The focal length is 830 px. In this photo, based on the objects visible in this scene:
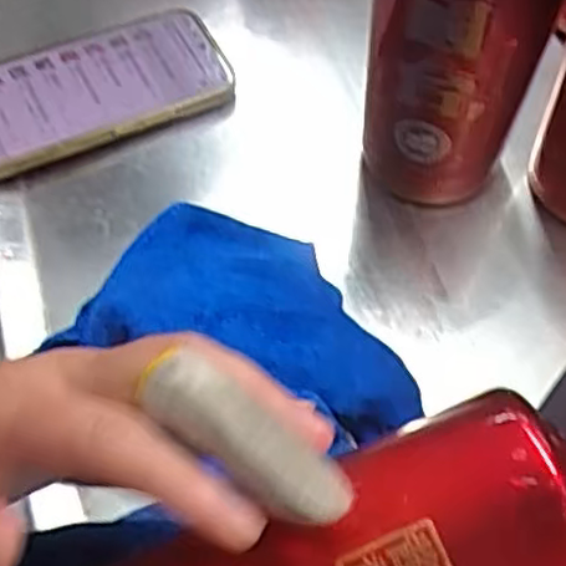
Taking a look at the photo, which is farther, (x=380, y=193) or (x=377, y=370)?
(x=380, y=193)

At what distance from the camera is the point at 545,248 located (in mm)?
438

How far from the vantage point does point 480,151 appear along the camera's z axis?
1.362ft

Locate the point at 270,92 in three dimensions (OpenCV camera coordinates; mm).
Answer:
(-7, -119, 525)

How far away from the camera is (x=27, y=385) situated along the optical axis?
23.7cm

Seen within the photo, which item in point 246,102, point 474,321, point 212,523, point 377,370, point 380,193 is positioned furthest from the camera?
point 246,102

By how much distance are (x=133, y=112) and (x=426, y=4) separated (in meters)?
0.183

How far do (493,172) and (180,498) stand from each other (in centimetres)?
31.2

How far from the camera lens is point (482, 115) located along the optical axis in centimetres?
38.6

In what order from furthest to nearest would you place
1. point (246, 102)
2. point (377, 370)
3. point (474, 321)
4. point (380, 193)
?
point (246, 102) > point (380, 193) > point (474, 321) > point (377, 370)

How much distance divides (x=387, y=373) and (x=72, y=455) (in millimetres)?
176

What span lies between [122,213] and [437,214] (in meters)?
0.168

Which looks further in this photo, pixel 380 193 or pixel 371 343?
pixel 380 193

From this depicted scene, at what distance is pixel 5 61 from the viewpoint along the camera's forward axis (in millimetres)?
468

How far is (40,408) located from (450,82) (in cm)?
23.1

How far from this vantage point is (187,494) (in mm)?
212

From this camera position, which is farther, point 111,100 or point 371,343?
point 111,100

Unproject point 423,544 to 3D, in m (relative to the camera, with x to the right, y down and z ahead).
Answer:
(0.038, 0.071, 0.223)

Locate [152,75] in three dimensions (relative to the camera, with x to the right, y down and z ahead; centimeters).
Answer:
(-7.3, -11.6, 47.3)

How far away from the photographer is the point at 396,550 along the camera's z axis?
223 mm

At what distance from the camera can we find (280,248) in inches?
16.19

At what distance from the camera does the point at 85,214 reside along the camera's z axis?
17.18 inches

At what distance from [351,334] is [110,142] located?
17.9 centimetres
